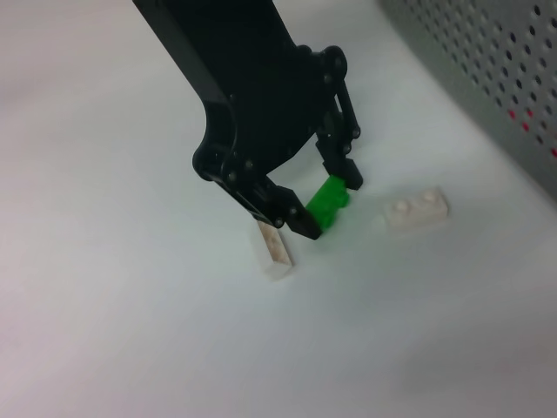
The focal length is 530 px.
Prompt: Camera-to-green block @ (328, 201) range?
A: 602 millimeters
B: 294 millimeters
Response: B: 294 millimeters

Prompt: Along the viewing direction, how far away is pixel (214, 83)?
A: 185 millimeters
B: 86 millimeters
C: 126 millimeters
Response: A: 185 millimeters

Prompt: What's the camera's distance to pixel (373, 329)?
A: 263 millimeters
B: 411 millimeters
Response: A: 263 millimeters

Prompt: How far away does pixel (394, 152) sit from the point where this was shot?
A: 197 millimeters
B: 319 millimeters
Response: B: 319 millimeters

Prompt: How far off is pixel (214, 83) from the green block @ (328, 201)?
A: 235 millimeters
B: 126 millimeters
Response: B: 126 millimeters

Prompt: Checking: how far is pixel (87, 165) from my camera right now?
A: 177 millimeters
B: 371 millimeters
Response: B: 371 millimeters

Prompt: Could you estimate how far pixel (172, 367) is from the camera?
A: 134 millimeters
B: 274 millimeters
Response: B: 274 millimeters

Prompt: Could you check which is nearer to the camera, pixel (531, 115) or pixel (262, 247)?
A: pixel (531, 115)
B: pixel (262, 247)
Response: A: pixel (531, 115)

